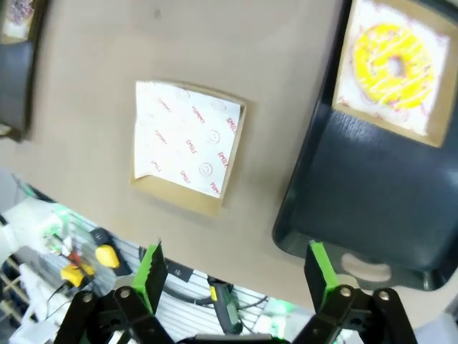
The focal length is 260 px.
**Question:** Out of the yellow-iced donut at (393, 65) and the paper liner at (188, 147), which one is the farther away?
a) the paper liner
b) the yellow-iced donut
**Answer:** a

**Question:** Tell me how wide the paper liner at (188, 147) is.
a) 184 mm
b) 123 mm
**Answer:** b

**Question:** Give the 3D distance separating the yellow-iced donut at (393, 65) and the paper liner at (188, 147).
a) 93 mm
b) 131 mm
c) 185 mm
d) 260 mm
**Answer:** d

